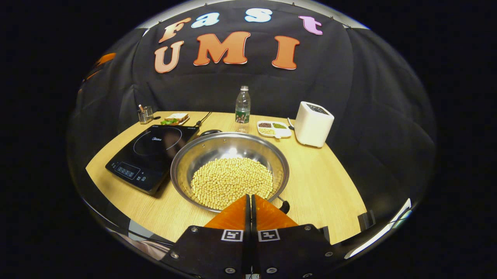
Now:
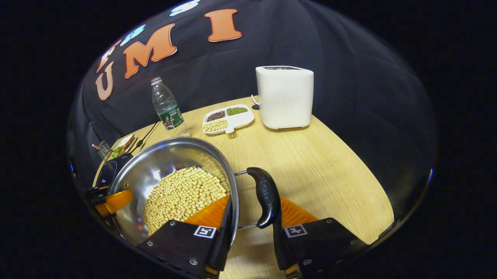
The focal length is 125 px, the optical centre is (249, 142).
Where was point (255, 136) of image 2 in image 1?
[291, 145]
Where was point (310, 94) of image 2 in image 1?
[327, 129]
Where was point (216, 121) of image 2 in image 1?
[267, 128]
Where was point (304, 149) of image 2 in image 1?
[315, 156]
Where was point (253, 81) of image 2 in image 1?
[293, 109]
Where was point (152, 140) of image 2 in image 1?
[209, 124]
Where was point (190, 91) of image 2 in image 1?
hidden
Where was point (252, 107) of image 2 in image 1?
[289, 126]
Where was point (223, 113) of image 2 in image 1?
[269, 124]
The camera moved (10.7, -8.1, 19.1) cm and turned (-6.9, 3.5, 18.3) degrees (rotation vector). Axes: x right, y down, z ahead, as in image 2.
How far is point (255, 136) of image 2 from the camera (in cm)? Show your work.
Same point in image 1: (291, 145)
Lens distortion: small
With the camera's turn undone = (291, 145) rotated by (6.9, -3.5, -18.3) degrees = (280, 118)
Parallax in x = 280 − 255 = 25 px
Pixels from centre = 280 − 249 = 31 px
Depth = (focal length × move right − pixels from centre × move ahead) / parallax = (125 × 10.7 − 31 × 19.1) / 25 = (1337.5 − 592.1) / 25 = 745.4 / 25 = 29.8 cm
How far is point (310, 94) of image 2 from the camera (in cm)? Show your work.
Same point in image 1: (327, 129)
Lens distortion: too large to triangulate
Estimated depth ≈ 22.0 cm
